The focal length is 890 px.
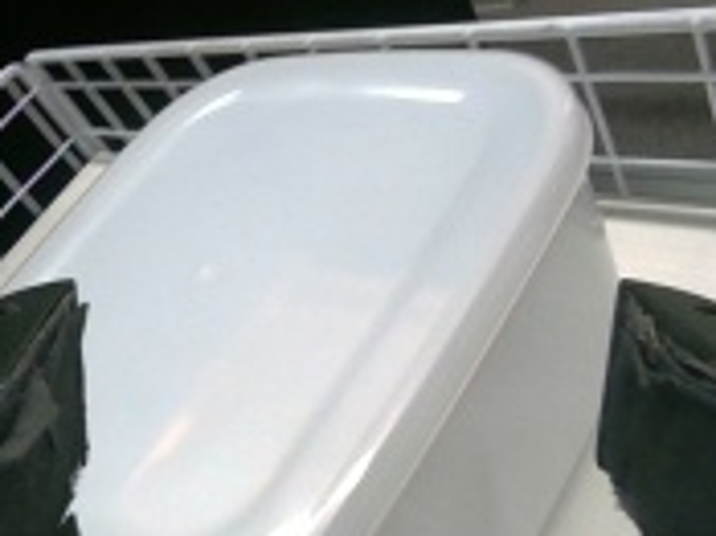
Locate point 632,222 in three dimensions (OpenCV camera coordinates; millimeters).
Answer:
(141, -23, 479)

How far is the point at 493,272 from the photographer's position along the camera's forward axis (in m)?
0.284

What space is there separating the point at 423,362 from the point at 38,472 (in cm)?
19.1

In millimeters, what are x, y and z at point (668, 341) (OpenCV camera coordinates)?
(30, 7, 90)

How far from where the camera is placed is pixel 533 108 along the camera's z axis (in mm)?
321

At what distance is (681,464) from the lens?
86 millimetres

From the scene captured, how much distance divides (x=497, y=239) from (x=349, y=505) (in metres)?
0.097

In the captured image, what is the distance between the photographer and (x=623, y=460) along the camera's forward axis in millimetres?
95

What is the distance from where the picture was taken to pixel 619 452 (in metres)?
0.096

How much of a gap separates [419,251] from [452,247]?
11 millimetres

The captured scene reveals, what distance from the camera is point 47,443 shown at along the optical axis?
8.5 centimetres

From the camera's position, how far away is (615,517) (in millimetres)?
370

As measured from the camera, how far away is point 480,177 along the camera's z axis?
0.309 metres

